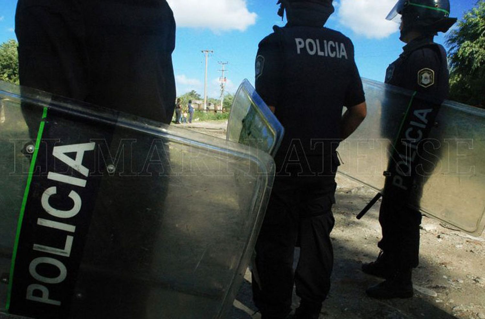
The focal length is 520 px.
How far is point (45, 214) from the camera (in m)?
1.929
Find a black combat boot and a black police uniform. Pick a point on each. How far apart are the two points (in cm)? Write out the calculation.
Black combat boot: at (393, 286), depth ≈ 318.3 cm
Black police uniform: at (393, 207), depth ≈ 324.0 cm
Offset in the image plane ≈ 47.9 cm
Depth offset = 324.0 − 318.3 = 5.7 cm
Distance = √(offset in the image plane² + depth offset²) = √(47.9² + 5.7²) = 48.2 cm
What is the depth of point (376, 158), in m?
3.322
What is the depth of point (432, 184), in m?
3.055
